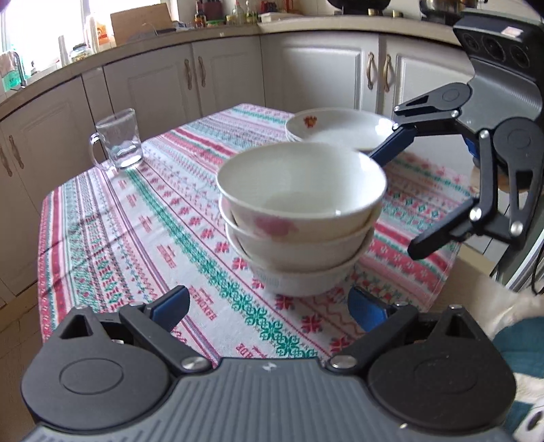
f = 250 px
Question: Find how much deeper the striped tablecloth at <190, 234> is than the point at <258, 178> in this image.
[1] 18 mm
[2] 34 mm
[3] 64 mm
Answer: [3]

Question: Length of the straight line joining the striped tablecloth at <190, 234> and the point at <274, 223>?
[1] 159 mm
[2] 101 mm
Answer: [1]

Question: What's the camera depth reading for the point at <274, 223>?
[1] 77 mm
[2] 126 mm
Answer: [2]

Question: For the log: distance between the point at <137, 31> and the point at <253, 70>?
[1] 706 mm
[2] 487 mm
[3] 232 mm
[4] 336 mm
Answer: [1]

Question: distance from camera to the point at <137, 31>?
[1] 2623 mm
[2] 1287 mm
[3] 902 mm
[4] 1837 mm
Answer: [3]

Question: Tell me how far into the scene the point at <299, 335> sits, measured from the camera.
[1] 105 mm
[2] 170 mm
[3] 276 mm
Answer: [2]

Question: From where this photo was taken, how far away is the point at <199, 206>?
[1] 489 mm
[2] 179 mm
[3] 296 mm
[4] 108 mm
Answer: [3]

